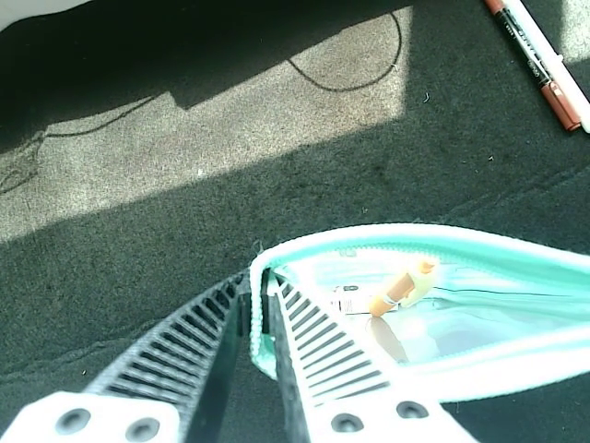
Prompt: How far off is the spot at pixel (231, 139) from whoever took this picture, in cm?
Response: 28.3

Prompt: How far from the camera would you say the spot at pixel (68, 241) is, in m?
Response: 0.283

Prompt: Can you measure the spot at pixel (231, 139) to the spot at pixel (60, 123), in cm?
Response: 11.9

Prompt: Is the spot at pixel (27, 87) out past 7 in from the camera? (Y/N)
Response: Y

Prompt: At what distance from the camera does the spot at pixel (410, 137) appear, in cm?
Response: 27.9

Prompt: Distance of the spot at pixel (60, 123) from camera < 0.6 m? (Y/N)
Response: Y

